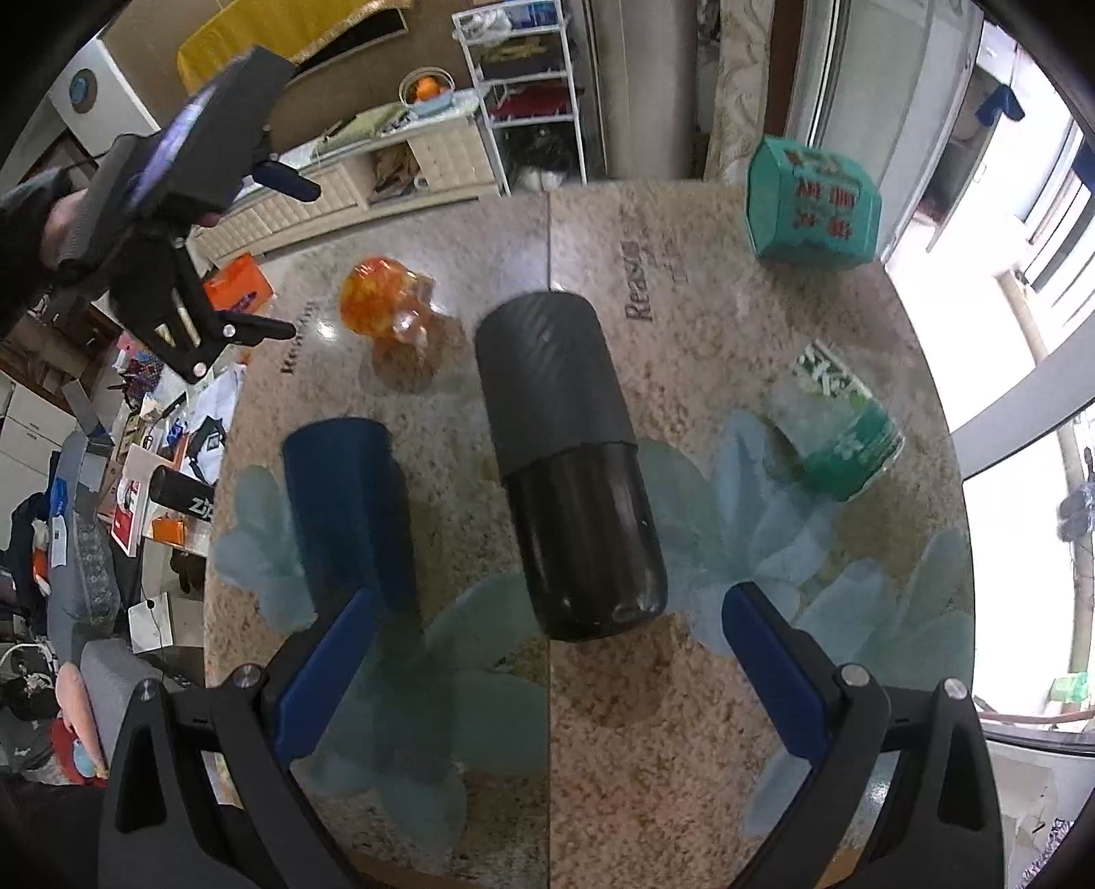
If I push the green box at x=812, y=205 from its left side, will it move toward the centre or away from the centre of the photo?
away from the centre
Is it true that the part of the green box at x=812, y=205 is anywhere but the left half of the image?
yes
